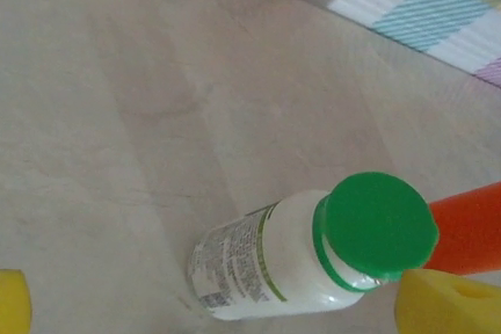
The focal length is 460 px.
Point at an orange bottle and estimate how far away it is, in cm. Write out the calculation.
Pixel: (477, 231)
Edges: (479, 188), (496, 270)
Apparent size = sqrt((496 - 479)^2 + (270 - 188)^2) = 84 px
Actual size: about 5.1 cm
Depth = focal length * actual size / apparent size = 460 * 5.1 / 84 = 27.9 cm
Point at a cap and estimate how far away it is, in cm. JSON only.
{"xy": [378, 225], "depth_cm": 16.3}
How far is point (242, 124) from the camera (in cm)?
30.8
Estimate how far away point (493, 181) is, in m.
0.458
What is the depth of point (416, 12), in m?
0.435
